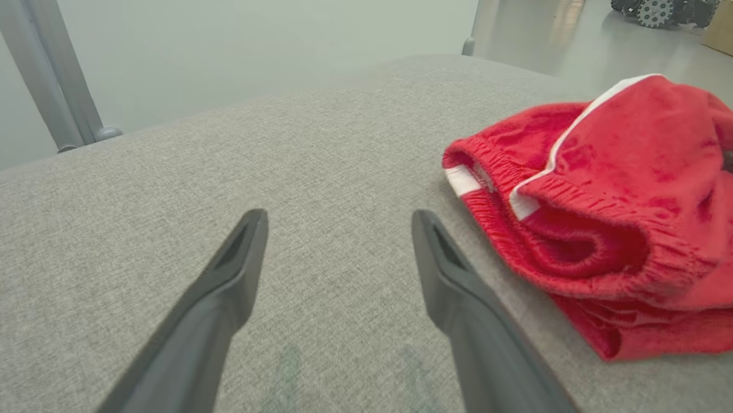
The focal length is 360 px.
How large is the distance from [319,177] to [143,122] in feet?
1.604

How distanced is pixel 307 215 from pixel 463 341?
137mm

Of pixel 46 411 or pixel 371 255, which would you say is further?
pixel 371 255

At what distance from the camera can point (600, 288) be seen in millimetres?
145

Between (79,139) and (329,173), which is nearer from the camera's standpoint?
(329,173)

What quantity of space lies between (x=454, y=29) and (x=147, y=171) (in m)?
0.964

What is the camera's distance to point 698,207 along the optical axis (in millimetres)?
162

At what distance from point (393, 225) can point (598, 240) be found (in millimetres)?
92

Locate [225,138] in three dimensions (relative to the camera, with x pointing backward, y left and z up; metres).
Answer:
(-0.273, 0.110, 0.054)

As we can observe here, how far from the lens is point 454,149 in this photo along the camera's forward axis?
8.35 inches

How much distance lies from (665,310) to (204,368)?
0.180 meters

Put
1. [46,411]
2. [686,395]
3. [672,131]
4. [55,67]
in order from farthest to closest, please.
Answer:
[55,67] → [672,131] → [686,395] → [46,411]

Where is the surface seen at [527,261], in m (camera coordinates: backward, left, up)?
(-0.177, -0.075, -0.026)

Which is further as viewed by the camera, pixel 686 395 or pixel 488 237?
pixel 488 237

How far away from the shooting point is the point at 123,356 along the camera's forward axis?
0.419ft

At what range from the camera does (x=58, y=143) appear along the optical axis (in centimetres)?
48.1

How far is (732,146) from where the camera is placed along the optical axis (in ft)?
0.663

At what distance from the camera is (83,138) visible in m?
0.507

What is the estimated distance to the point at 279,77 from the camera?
2.284ft

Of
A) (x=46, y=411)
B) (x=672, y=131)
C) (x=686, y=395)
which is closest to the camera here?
(x=46, y=411)

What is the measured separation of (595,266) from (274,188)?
0.544 ft

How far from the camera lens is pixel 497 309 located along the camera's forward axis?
0.246 ft

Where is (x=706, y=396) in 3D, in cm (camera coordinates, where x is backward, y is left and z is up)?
(-15.3, -13.8, -7.7)
